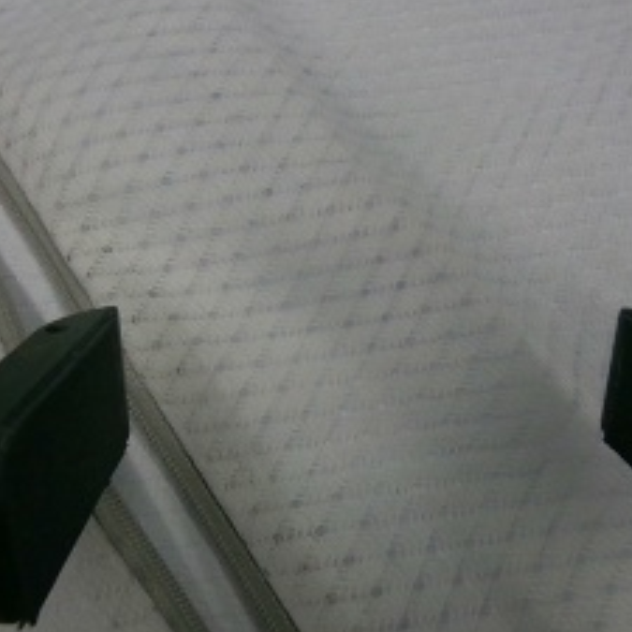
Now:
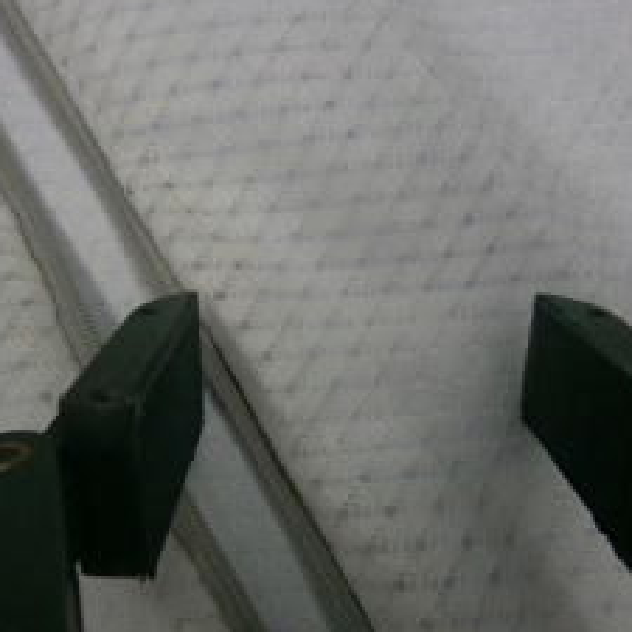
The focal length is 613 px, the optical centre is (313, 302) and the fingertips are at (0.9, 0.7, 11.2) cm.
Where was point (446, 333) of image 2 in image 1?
[369, 364]
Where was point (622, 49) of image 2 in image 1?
[507, 103]
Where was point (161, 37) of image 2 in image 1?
[92, 120]
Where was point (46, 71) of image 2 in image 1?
out of view
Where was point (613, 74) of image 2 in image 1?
[502, 127]
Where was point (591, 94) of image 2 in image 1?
[483, 145]
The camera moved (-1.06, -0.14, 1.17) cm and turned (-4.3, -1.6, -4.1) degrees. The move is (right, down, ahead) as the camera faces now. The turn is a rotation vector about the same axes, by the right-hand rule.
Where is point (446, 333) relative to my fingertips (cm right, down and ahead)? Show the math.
In image 1: (369, 364)
Lens distortion: small
Without the rotation = (369, 364) rotated by (4.3, 1.6, 4.1) degrees = (383, 322)
Parallax in x = 383 − 446 = -63 px
Pixels from centre = 383 − 313 = 70 px
Depth = (focal length × move right − pixels from centre × move ahead) / parallax = (613 × (-1.06) − 70 × 1.17) / (-63) = (-649.78 − 81.9) / (-63) = -731.68 / (-63) = 11.6 cm
Right of the camera = (x − centre x) × depth / focal length = (446 − 313) × 11.6 / 613 = 2.5 cm
Down from the camera = (y − centre y) × depth / focal length = (333 − 302) × 11.6 / 613 = 0.6 cm
From the fingertips = (right, down, depth) − fingertips = (2.5, 0.6, 11.6) − (0.9, 0.7, 11.2) = (1.6, -0.1, 0.4) cm
Between the fingers? yes
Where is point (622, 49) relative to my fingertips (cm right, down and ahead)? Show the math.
In image 1: (507, 103)
Lens distortion: small
Without the rotation = (507, 103) rotated by (4.3, 1.6, 4.1) degrees = (548, 64)
Parallax in x = 548 − 622 = -74 px
Pixels from centre = 548 − 313 = 235 px
Depth = (focal length × move right − pixels from centre × move ahead) / parallax = (613 × (-1.06) − 235 × 1.17) / (-74) = (-649.78 − 274.95) / (-74) = -924.73 / (-74) = 12.5 cm
Right of the camera = (x − centre x) × depth / focal length = (622 − 313) × 12.5 / 613 = 6.3 cm
Down from the camera = (y − centre y) × depth / focal length = (49 − 302) × 12.5 / 613 = -5.2 cm
From the fingertips = (right, down, depth) − fingertips = (6.3, -5.2, 12.5) − (0.9, 0.7, 11.2) = (5.4, -5.9, 1.3) cm
Between the fingers? no
